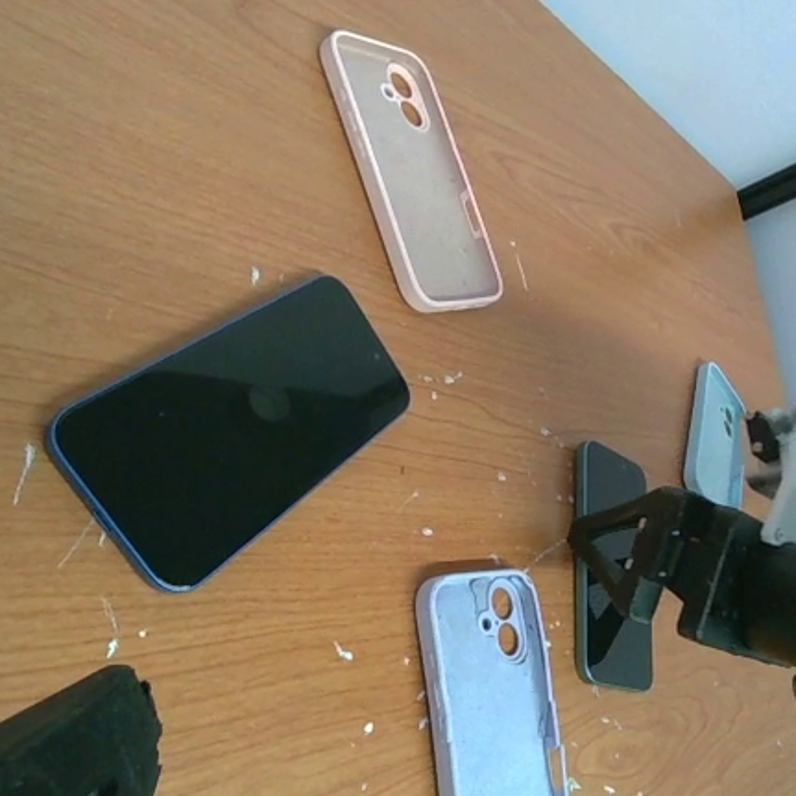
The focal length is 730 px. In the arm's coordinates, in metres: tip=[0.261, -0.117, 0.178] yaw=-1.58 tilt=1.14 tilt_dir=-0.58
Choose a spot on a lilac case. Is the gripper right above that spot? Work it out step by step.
Lilac case: at (492, 702)
Spot straight below the gripper: (26, 744)
Offset right in the picture ≈ 0.193 m
Offset up in the picture ≈ 0.025 m
Picture right, in the arm's axes = (cos(yaw), sin(yaw)) = (cos(-1.58), sin(-1.58)) = (-0.009, -1.000)
Picture up, in the arm's axes = (-sin(yaw), cos(yaw)) = (1.000, -0.009)
Move = offset right × picture right + offset up × picture up = 0.193 × (-0.009, -1.000) + 0.025 × (1.000, -0.009) = (0.023, -0.193) m
New position = tip + move = (0.261, -0.117) + (0.023, -0.193) = (0.284, -0.310) m
Length of the move = √(0.023² + (-0.193)²) = 0.194 m
Lined up (within 0.02 m)? 0.194 ≥ 0.02, so no
